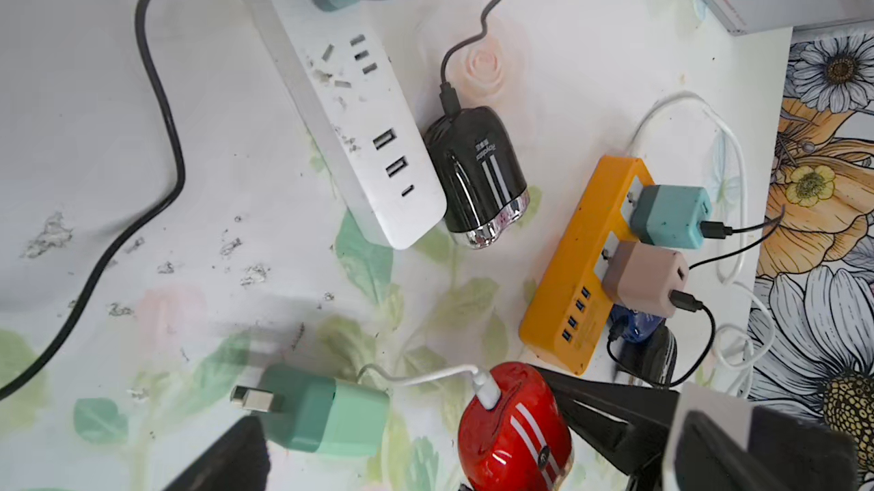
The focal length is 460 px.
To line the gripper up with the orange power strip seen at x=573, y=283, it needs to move 7 centimeters right.
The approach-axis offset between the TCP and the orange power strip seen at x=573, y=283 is 20 centimeters.
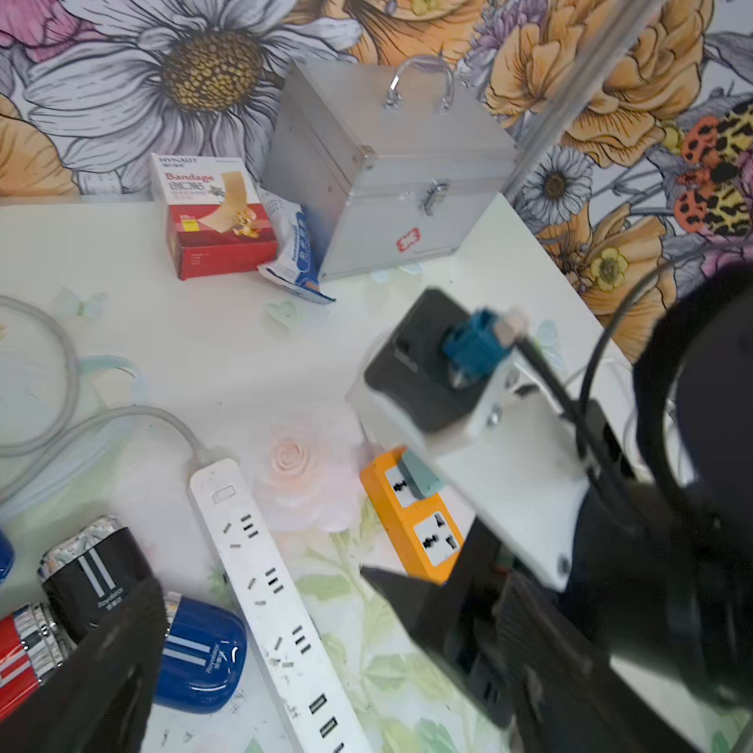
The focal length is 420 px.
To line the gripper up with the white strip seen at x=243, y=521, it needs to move 7 centimeters left.
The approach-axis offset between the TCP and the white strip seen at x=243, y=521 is 18 centimeters.
